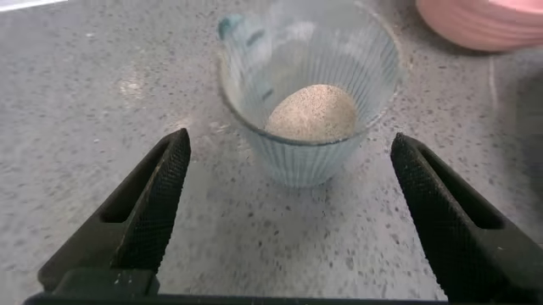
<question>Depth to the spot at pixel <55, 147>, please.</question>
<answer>roughly 0.244 m</answer>
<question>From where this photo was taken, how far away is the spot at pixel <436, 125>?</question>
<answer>roughly 0.220 m</answer>
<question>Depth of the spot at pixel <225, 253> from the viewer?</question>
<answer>roughly 0.199 m</answer>
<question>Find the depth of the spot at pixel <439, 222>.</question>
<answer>roughly 0.087 m</answer>
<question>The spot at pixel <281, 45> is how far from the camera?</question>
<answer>roughly 0.163 m</answer>
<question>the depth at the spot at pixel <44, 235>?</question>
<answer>roughly 0.215 m</answer>
